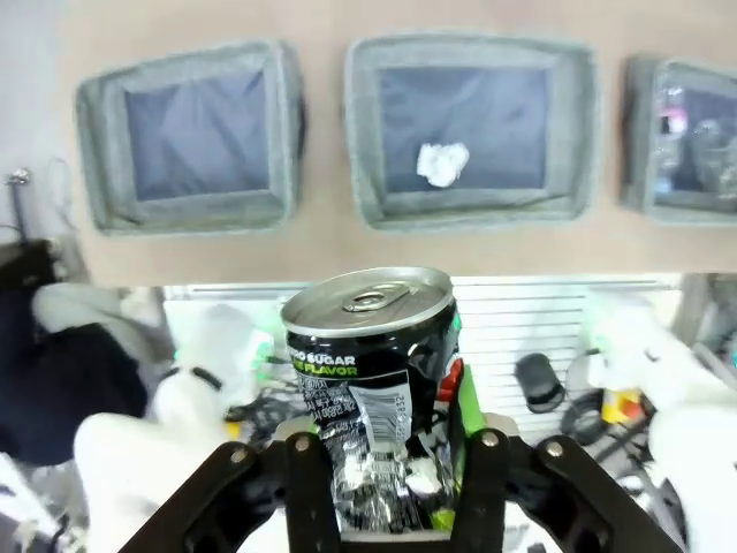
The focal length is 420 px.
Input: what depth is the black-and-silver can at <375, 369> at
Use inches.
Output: roughly 4.1 in
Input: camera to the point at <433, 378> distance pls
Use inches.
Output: roughly 4.5 in
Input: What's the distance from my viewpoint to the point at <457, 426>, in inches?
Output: roughly 4.6 in
